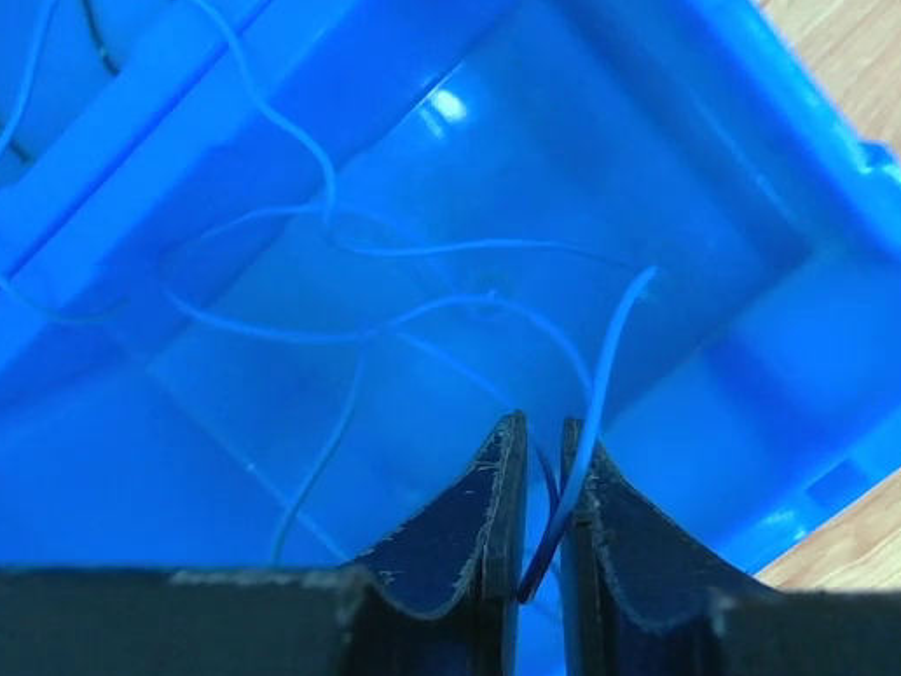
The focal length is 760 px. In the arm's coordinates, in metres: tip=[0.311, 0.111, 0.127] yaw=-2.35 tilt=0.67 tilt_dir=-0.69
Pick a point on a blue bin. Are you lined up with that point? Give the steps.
Blue bin: at (538, 77)
Where the gripper would land if it went straight down: (565, 319)
Gap right in the image: about -0.011 m
Gap up in the image: about 0.079 m
Image right, in the arm's axes = (cos(yaw), sin(yaw)) = (cos(-2.35), sin(-2.35)) = (-0.703, -0.711)
Image up, in the arm's axes = (-sin(yaw), cos(yaw)) = (0.711, -0.703)
Move = gap right * image right + gap up * image up = -0.011 * (-0.703, -0.711) + 0.079 * (0.711, -0.703) = (0.064, -0.048) m
New position = tip + move = (0.311, 0.111) + (0.064, -0.048) = (0.375, 0.063) m
Distance to move = sqrt(0.064^2 + (-0.048)^2) = 0.080 m
Lined up (within 0.02 m)? 0.080 >= 0.02, so no
